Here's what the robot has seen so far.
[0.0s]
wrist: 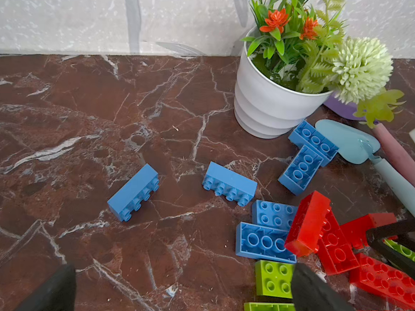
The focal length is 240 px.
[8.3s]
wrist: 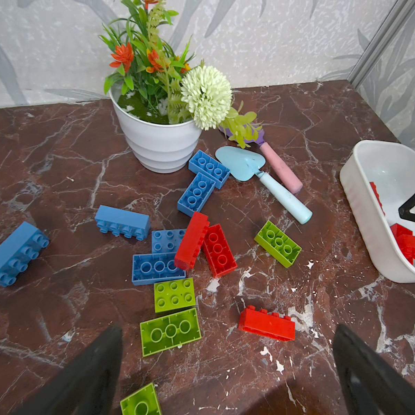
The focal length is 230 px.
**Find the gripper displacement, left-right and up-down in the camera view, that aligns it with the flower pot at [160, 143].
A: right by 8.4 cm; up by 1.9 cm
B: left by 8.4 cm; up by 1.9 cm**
B

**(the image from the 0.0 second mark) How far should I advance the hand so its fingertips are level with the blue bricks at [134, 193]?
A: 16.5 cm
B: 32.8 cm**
A

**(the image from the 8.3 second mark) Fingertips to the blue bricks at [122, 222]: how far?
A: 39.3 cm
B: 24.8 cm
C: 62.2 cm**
B

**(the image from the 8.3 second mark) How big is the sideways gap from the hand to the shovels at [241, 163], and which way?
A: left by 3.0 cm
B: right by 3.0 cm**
B

